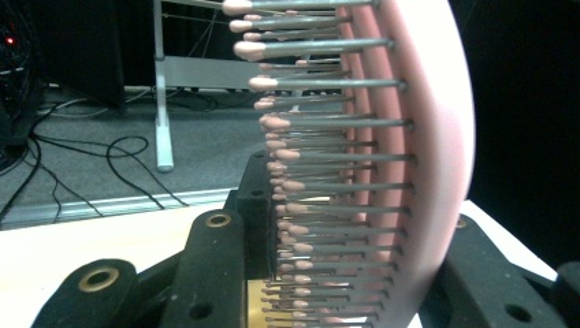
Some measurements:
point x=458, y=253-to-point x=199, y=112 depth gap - 1.73 m
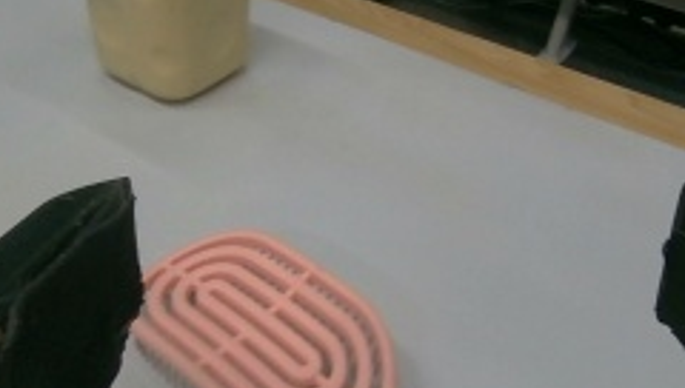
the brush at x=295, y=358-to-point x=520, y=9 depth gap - 1.77 m
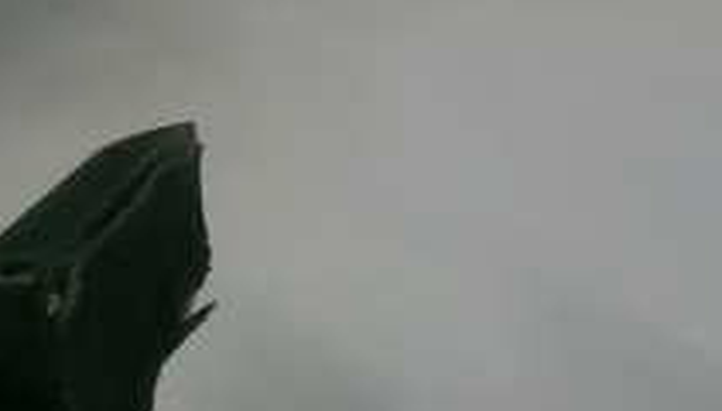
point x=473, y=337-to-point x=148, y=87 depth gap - 0.08 m
